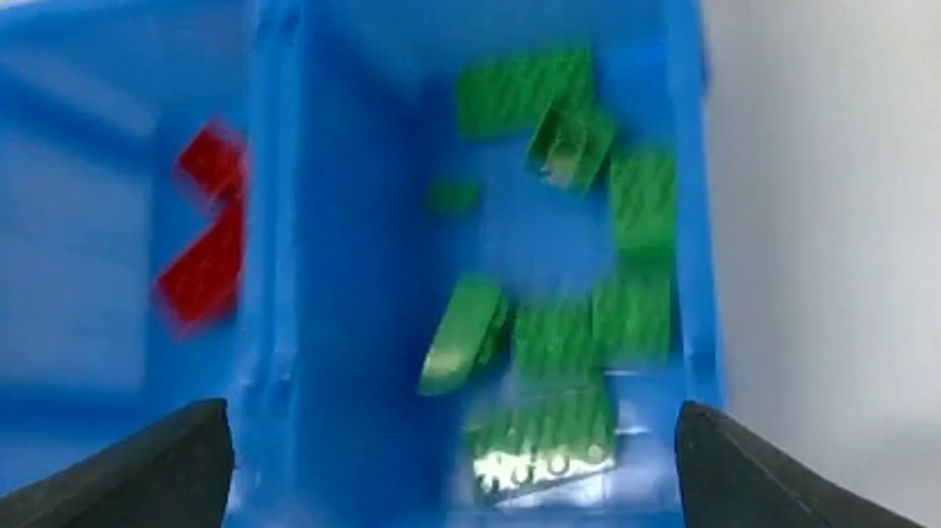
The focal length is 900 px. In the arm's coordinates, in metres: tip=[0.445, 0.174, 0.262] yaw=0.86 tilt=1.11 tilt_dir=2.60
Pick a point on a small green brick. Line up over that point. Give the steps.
Small green brick: pixel (634, 299)
Where the gripper would land: (657, 468)
Offset right in the image ~ -0.004 m
Offset up in the image ~ 0.066 m
Image right, in the arm's axes = (cos(yaw), sin(yaw)) = (cos(0.86), sin(0.86)) = (0.652, 0.758)
Image up, in the arm's axes = (-sin(yaw), cos(yaw)) = (-0.758, 0.652)
Move = offset right * image right + offset up * image up = -0.004 * (0.652, 0.758) + 0.066 * (-0.758, 0.652) = (-0.053, 0.040) m
Goal = tip + move = (0.445, 0.174) + (-0.053, 0.040) = (0.392, 0.214) m
Distance to move = sqrt((-0.053)**2 + 0.040**2) = 0.066 m
Lined up before the move (within 0.02 m)? 0.066 >= 0.02, so no
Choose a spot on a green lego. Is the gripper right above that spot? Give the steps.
Green lego: pixel (643, 174)
Where the gripper would land: (657, 468)
Offset right in the image ~ 0.002 m
Offset up in the image ~ 0.119 m
Image right, in the arm's axes = (cos(yaw), sin(yaw)) = (cos(0.86), sin(0.86)) = (0.652, 0.758)
Image up, in the arm's axes = (-sin(yaw), cos(yaw)) = (-0.758, 0.652)
Move = offset right * image right + offset up * image up = 0.002 * (0.652, 0.758) + 0.119 * (-0.758, 0.652) = (-0.089, 0.079) m
Goal = tip + move = (0.445, 0.174) + (-0.089, 0.079) = (0.356, 0.253) m
Distance to move = sqrt((-0.089)**2 + 0.079**2) = 0.119 m
Lined up (within 0.02 m)? 0.119 >= 0.02, so no
